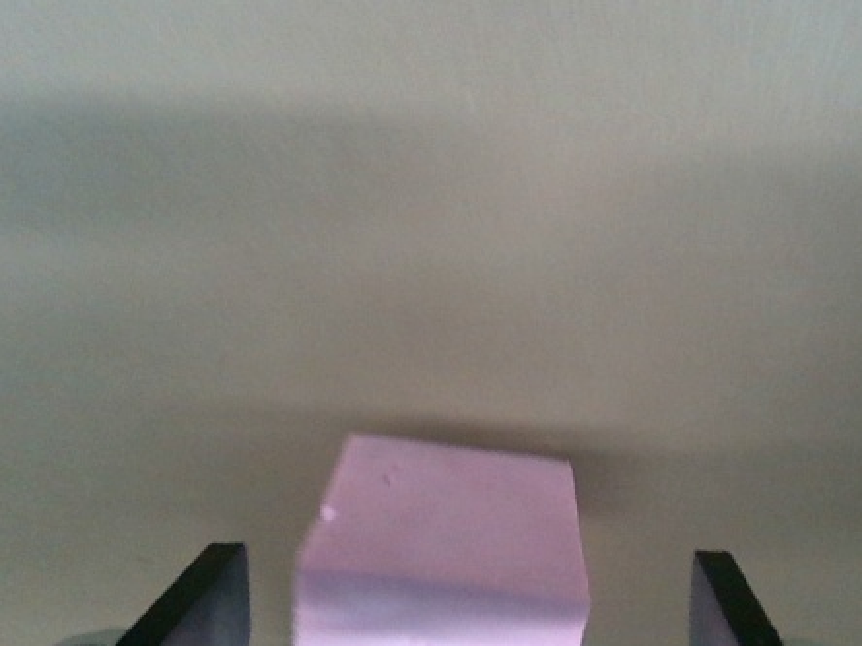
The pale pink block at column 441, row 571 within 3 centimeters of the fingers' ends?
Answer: Yes
